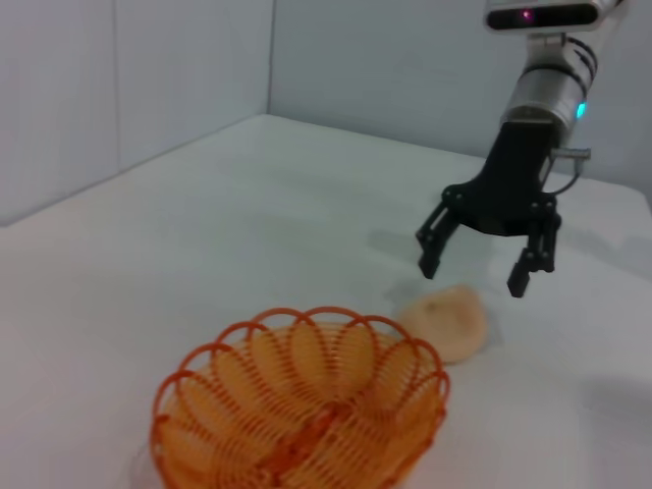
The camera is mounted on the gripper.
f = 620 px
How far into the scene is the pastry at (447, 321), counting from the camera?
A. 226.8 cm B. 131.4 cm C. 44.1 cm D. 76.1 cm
C. 44.1 cm
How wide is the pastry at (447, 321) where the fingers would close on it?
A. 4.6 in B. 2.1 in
B. 2.1 in
